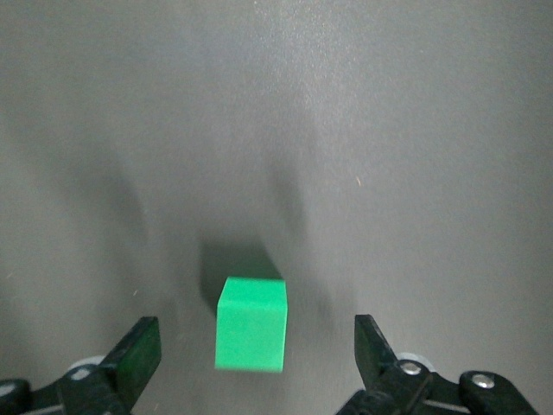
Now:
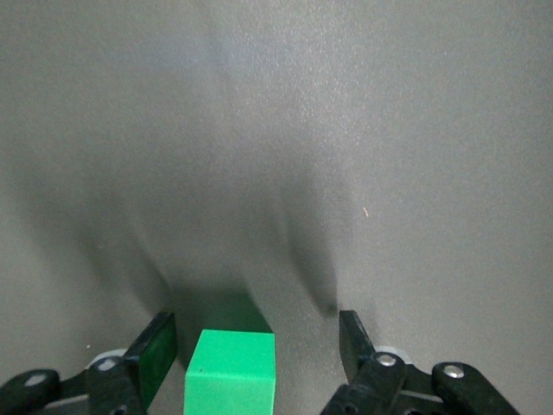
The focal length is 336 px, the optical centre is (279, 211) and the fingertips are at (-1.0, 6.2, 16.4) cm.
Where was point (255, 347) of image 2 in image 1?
[270, 288]
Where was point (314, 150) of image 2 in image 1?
[316, 130]
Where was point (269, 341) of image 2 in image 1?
[280, 285]
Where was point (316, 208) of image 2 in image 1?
[318, 178]
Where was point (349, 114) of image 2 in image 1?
[344, 102]
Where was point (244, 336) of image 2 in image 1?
[260, 283]
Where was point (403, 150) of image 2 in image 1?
[388, 129]
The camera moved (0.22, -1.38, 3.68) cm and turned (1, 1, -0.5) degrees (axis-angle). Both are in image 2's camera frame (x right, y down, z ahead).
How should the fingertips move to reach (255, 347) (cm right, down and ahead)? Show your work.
Same point in image 1: (270, 288)
Lens distortion: small
Corrected for the turn = (270, 288) rotated by (-1, -1, 0.5) degrees = (263, 294)
Shift in y = 294 - 347 = -53 px
Pixels from centre = 294 - 211 = 83 px
Depth = (focal length · move down - pixels from centre · move ahead) / shift = (336 · (-1.38) - 83 · 3.68) / (-53) = (-463.68 - 305.44) / (-53) = -769.12 / (-53) = 14.5 cm
Right of the camera = (x - centre x) · depth / focal length = (255 - 279) · 14.5 / 336 = -1.0 cm
Down from the camera = (y - centre y) · depth / focal length = (347 - 211) · 14.5 / 336 = 5.9 cm
Offset = (right, down, depth) - fingertips = (-1.0, 5.9, 14.5) - (-1.0, 6.2, 16.4) = (0.0, -0.3, -1.9) cm
Is that point where the fingertips would close? yes
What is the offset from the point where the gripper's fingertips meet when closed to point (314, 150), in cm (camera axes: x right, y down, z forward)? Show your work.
Same point in image 1: (316, 130)
Lens distortion: small
Corrected for the turn = (316, 130) rotated by (-1, -1, 0.5) degrees = (311, 137)
Shift in y = 137 - 150 = -13 px
Pixels from centre = 137 - 211 = -74 px
Depth = (focal length · move down - pixels from centre · move ahead) / shift = (336 · (-1.38) - (-74) · 3.68) / (-13) = (-463.68 - (-272.32)) / (-13) = -191.36 / (-13) = 14.7 cm
Right of the camera = (x - centre x) · depth / focal length = (314 - 279) · 14.7 / 336 = 1.5 cm
Down from the camera = (y - centre y) · depth / focal length = (150 - 211) · 14.7 / 336 = -2.7 cm
Offset = (right, down, depth) - fingertips = (1.5, -2.7, 14.7) - (-1.0, 6.2, 16.4) = (2.5, -8.9, -1.7) cm
Is that point where the fingertips would close? no
